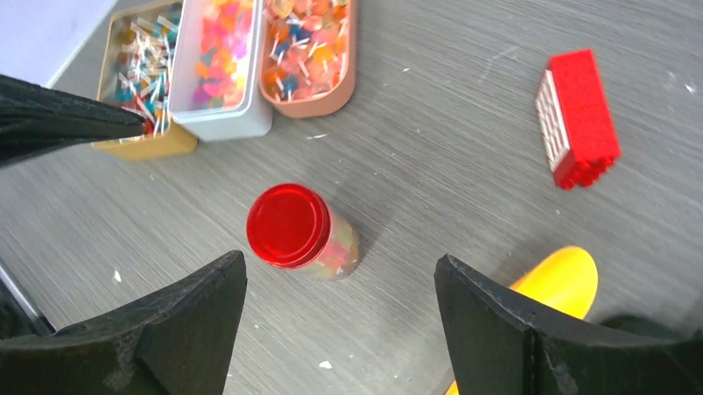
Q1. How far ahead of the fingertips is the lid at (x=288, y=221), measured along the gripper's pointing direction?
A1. The lid at (x=288, y=221) lies ahead of the gripper tips, along the gripper axis, by 93 millimeters.

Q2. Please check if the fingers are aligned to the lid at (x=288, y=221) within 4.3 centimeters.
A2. No.

